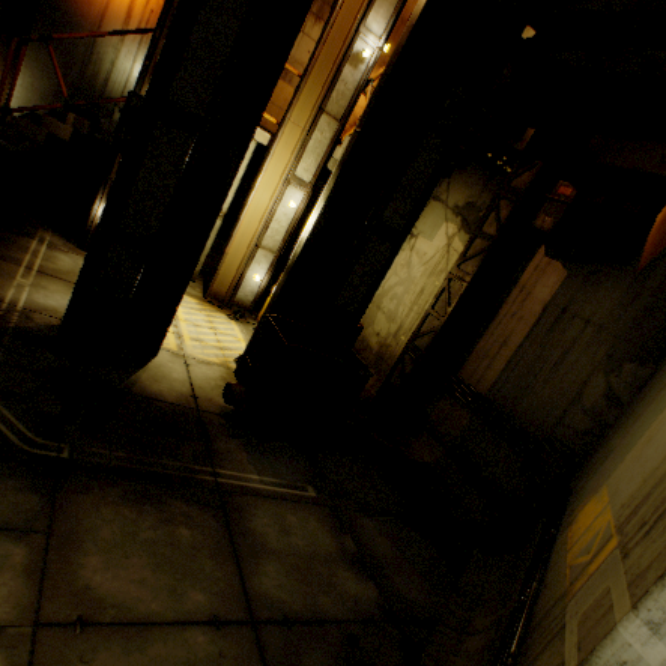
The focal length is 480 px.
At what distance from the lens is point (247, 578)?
398 cm

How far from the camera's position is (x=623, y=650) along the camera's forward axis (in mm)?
2199

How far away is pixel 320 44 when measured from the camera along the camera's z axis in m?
9.21

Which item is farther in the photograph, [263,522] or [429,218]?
[429,218]

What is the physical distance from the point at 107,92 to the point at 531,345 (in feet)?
33.0

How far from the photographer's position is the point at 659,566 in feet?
7.51

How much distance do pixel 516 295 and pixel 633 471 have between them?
443cm

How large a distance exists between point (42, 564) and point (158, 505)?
43.6 inches

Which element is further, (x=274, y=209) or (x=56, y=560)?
(x=274, y=209)

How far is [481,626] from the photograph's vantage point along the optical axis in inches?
181

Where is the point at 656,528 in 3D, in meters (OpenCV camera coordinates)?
(1.80, 1.09, 2.62)

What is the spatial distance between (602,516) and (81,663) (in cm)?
376

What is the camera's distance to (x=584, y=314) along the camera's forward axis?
6.72 metres

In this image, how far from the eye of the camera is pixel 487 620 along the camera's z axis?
466 cm

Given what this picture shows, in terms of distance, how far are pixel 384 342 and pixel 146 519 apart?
271 inches

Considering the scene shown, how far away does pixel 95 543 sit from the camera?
3573mm

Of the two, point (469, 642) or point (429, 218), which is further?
point (429, 218)

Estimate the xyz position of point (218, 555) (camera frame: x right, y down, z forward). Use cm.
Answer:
(-99, 193, 405)

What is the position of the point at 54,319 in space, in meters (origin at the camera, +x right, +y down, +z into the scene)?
(-3.68, -0.16, 6.39)

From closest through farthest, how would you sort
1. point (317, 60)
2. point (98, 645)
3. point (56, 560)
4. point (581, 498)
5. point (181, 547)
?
1. point (98, 645)
2. point (56, 560)
3. point (181, 547)
4. point (581, 498)
5. point (317, 60)

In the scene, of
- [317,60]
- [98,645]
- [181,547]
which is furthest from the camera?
[317,60]

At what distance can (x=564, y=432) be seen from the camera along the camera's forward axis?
6374 mm

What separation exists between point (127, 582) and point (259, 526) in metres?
1.47
